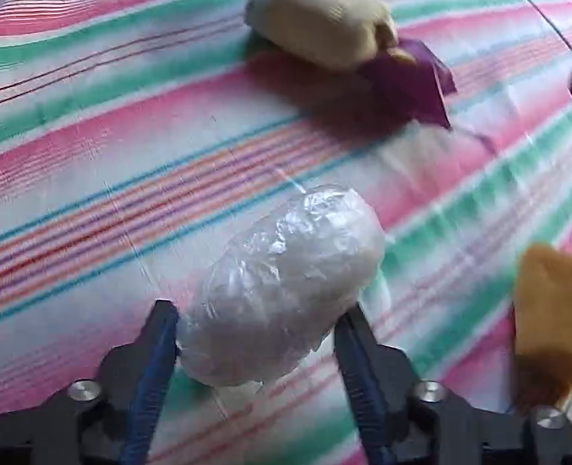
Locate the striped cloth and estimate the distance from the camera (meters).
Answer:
[26,146], 0.155 meters

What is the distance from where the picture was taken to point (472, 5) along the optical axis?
0.995 ft

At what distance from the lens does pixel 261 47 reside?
0.698 ft

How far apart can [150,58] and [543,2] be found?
0.449 metres

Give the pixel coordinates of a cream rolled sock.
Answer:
[320,26]

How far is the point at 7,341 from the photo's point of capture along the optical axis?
12.5 centimetres

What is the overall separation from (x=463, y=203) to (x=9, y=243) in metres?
0.214

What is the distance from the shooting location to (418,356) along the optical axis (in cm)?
16.7

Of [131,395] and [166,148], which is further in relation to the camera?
[166,148]

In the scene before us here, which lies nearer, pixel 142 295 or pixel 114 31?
pixel 142 295

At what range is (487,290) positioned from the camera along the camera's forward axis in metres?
0.189

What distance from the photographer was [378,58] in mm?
197

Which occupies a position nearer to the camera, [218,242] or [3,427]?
[3,427]

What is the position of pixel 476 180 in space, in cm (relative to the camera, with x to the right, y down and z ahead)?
(10.7, -2.7, 21.7)

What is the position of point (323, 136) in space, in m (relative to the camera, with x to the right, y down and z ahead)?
(0.018, -0.047, 0.200)

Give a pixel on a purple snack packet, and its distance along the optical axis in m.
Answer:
(412,82), 0.197 m

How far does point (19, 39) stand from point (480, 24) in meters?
0.336

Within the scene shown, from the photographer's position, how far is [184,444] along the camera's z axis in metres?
0.131

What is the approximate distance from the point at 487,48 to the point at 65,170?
30.5 cm

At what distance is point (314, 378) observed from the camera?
0.153 metres
